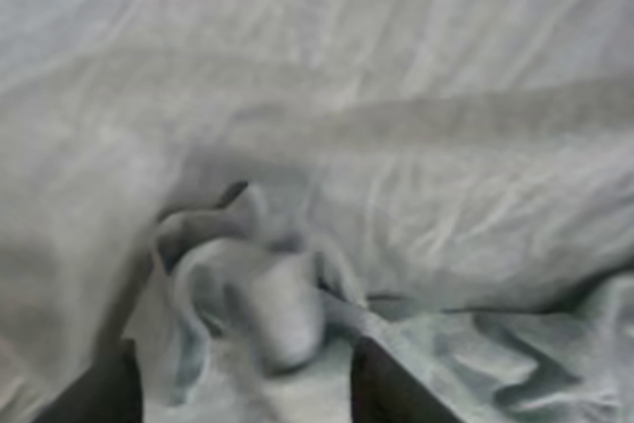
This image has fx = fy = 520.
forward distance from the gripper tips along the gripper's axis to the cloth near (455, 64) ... 2.9 inches
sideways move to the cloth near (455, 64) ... right by 2.3 inches
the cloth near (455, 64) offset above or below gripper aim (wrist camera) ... up by 1.5 inches
